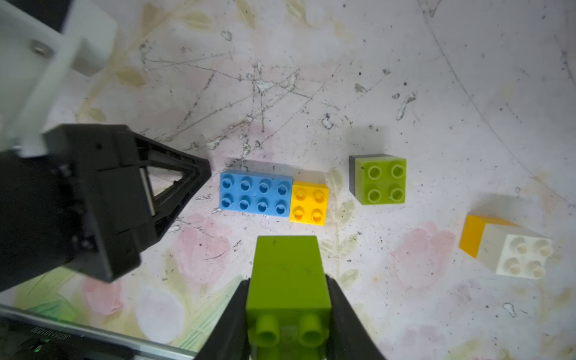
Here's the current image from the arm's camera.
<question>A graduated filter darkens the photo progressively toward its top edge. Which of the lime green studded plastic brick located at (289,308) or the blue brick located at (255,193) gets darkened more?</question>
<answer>the blue brick</answer>
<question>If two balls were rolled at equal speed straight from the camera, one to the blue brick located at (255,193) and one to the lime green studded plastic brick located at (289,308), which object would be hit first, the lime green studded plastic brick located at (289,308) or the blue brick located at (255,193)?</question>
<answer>the lime green studded plastic brick</answer>
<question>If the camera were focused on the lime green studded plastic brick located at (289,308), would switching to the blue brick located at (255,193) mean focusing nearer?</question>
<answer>no</answer>
